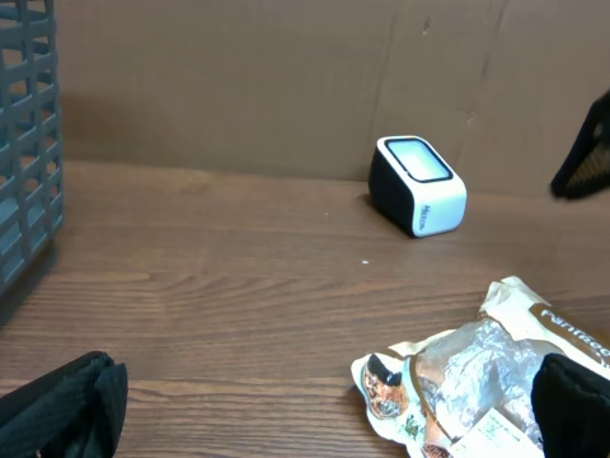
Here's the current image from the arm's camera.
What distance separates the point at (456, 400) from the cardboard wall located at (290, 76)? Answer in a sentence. It comes to 455mm.
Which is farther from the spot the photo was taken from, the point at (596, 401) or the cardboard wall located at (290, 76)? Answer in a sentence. That would be the cardboard wall located at (290, 76).
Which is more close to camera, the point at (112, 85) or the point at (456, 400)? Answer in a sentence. The point at (456, 400) is the nearer one.
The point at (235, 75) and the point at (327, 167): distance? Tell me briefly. About 186mm, straight-line.
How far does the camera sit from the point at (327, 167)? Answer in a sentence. That's 635mm.
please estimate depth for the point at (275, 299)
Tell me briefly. Approximately 380mm.
